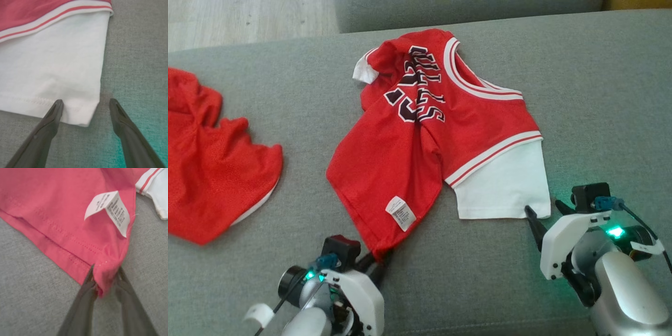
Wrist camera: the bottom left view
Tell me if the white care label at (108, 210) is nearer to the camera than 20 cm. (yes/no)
yes
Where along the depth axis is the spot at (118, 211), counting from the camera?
It's 9.7 cm away.
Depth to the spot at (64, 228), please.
The spot at (64, 228) sits about 12.2 cm away.
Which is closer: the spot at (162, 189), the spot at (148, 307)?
Should be the spot at (148, 307).
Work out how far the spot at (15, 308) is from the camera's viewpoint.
It's roughly 9.2 cm from the lens.
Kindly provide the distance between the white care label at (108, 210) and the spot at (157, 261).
Looks like 8.2 cm.
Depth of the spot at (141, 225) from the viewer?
Around 13.4 cm.
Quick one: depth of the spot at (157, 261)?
I'd estimate 11.7 cm.
